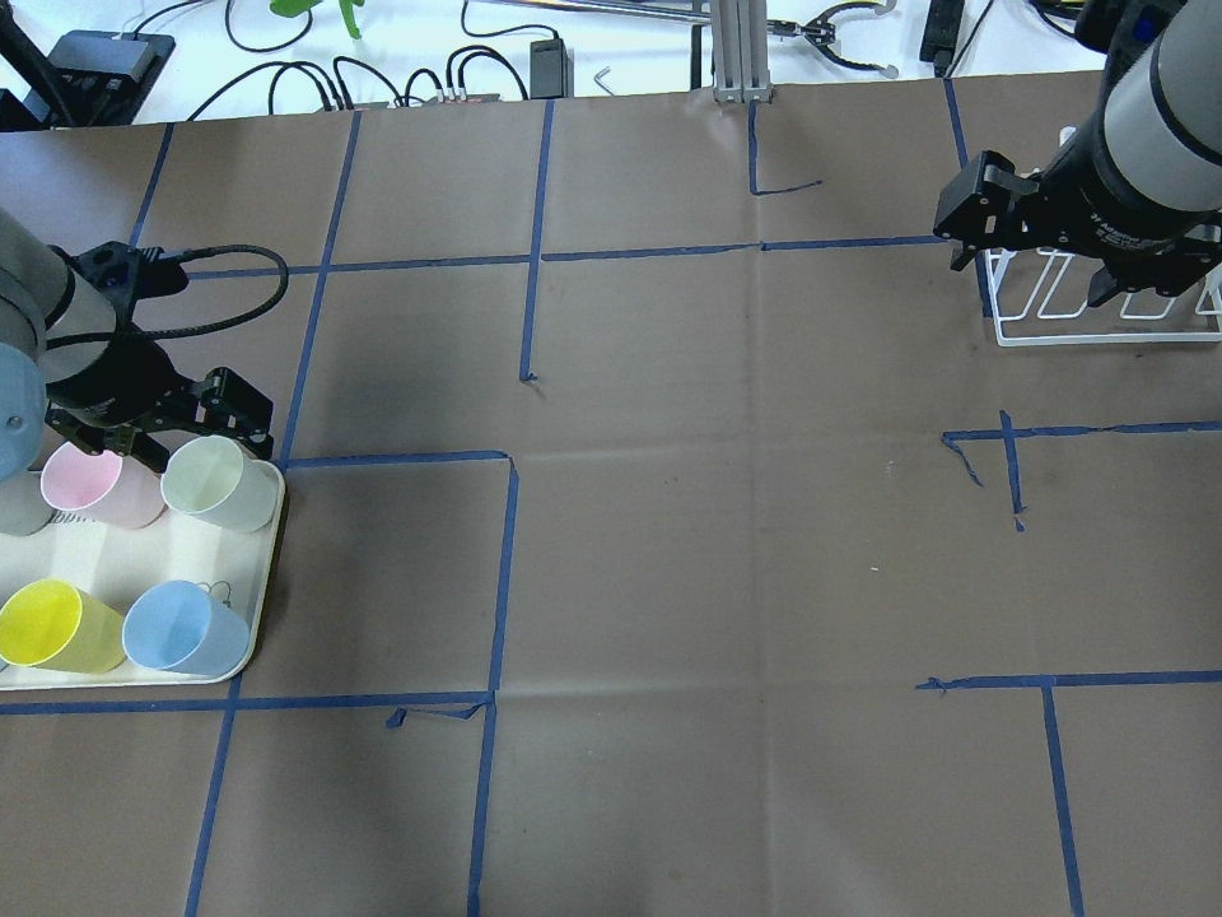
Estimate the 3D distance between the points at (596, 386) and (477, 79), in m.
0.575
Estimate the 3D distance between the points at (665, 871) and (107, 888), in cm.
47.1
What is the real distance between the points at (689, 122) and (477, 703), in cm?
69.9
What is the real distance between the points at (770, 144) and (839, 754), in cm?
68.3
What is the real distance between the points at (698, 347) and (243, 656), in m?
0.521
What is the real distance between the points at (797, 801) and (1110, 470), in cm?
42.9
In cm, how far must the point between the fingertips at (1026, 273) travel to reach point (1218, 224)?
12.1
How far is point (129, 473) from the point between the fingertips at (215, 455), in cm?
14.5
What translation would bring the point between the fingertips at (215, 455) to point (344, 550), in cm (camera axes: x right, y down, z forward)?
6.1, 9.2, 10.9
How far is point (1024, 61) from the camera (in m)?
1.173
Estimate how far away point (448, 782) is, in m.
0.769
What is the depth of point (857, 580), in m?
0.826
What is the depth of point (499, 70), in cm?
122.6
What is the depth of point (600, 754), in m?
0.772
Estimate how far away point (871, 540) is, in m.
0.837
